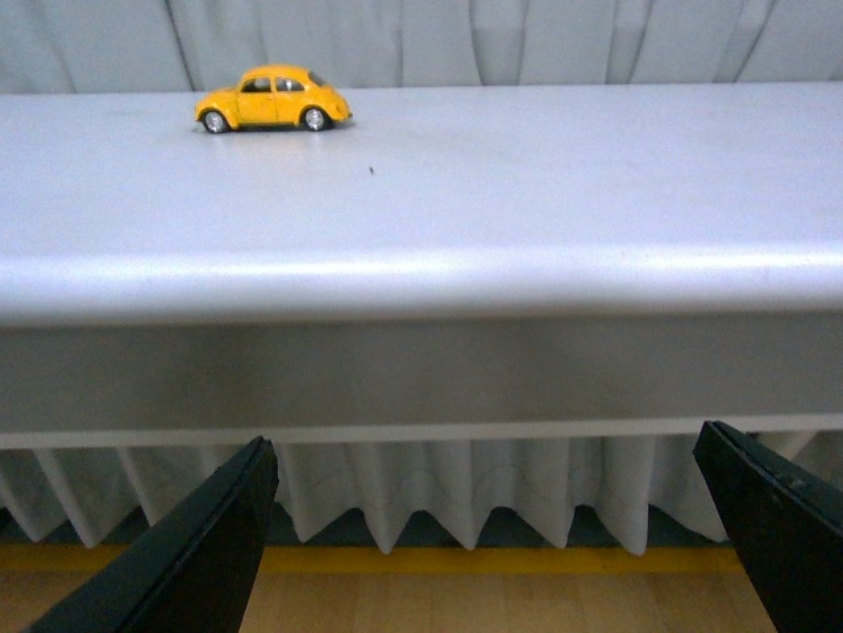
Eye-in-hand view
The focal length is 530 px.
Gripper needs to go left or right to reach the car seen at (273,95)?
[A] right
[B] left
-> [B] left
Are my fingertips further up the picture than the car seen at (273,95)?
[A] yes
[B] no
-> [B] no
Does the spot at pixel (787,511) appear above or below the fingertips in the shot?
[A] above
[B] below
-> [B] below
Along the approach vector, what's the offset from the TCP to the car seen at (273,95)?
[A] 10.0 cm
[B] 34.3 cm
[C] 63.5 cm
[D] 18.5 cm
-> [B] 34.3 cm
